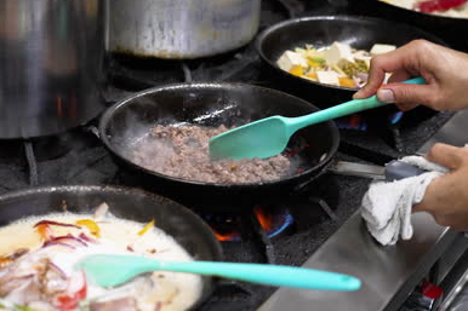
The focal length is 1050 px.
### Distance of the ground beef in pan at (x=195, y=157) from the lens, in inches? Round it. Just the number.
48

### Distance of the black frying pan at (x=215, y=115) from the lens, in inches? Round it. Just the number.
52

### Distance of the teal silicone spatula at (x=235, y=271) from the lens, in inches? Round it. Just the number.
37

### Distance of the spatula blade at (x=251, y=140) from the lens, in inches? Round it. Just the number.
48

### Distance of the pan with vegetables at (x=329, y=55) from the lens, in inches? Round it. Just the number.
59

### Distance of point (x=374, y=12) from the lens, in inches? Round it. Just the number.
64

